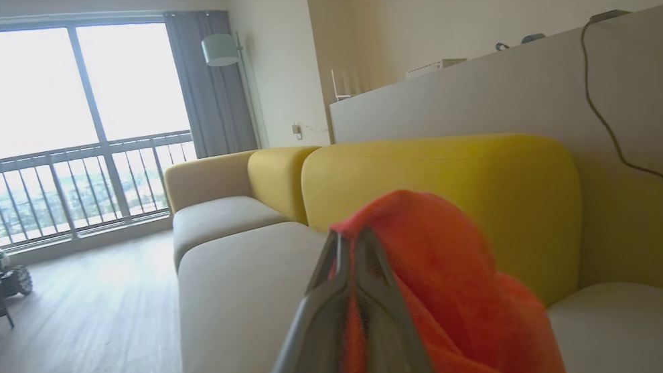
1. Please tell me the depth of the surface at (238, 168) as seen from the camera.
279.5 cm
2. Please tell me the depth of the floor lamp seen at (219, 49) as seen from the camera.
304.5 cm
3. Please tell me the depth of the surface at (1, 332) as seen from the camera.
172.9 cm
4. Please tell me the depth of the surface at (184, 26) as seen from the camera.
349.3 cm
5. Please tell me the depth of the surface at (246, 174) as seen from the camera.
280.9 cm
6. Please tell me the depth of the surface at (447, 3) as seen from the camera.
135.8 cm
